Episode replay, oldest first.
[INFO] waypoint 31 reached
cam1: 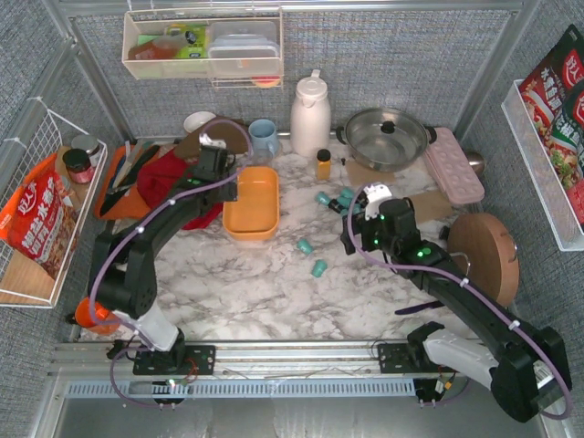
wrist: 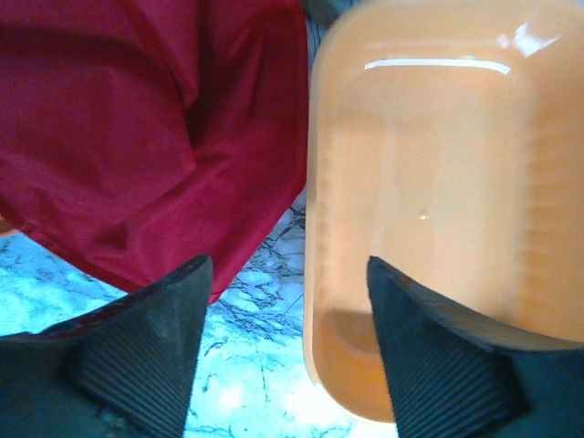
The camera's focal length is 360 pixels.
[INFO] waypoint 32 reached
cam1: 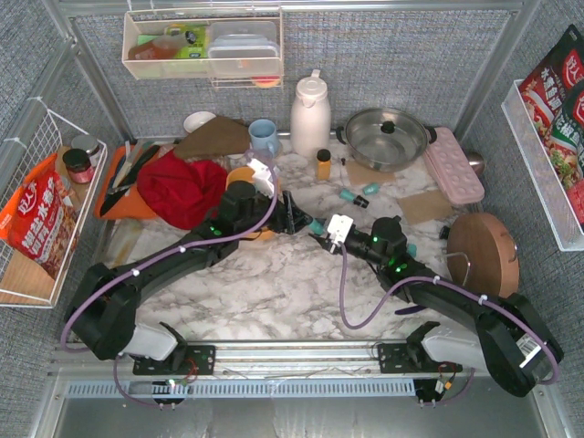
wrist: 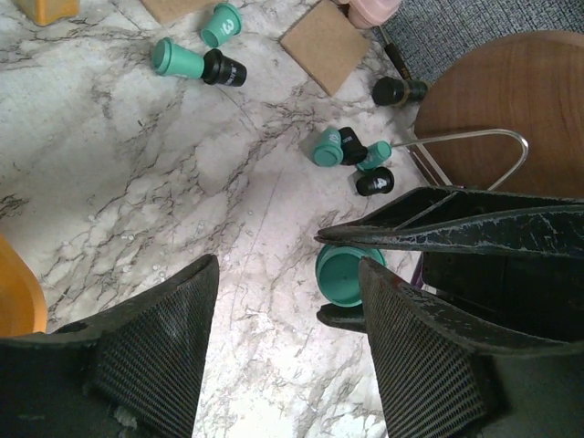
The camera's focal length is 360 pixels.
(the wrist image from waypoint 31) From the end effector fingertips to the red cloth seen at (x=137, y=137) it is 12.9 centimetres.
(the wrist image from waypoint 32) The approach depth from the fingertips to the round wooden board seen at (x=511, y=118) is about 28.8 centimetres.
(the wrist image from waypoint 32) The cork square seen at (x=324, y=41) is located 44.8 centimetres from the end effector's fingertips.
